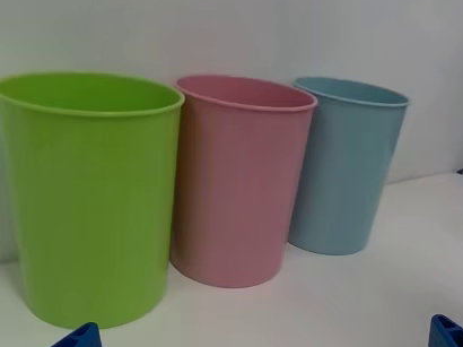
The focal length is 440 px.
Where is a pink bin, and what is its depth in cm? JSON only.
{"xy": [239, 161], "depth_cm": 46.8}
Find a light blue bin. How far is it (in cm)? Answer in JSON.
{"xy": [352, 140], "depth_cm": 57.3}
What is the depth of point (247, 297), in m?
0.528
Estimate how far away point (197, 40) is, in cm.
55.8
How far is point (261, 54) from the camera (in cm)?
62.3
